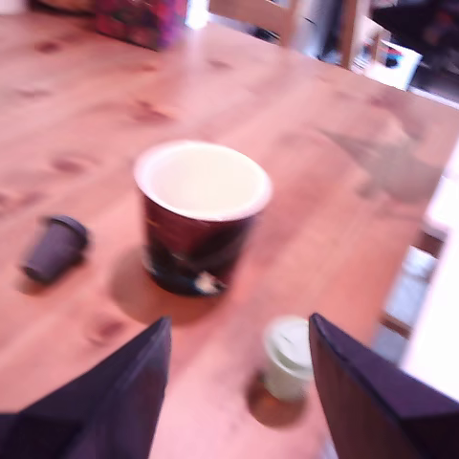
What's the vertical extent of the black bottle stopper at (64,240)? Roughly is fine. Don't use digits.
Three centimetres
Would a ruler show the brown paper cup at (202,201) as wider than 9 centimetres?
No
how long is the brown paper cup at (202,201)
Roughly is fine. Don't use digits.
Eleven centimetres
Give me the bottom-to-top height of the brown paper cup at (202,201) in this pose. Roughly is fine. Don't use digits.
Eight centimetres
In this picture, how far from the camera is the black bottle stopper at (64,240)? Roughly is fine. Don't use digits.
Twenty-nine centimetres
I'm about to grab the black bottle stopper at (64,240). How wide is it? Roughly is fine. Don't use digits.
Three centimetres
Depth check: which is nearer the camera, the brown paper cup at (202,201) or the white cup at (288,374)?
The white cup
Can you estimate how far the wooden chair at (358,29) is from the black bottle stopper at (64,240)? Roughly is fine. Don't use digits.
Sixty-seven centimetres
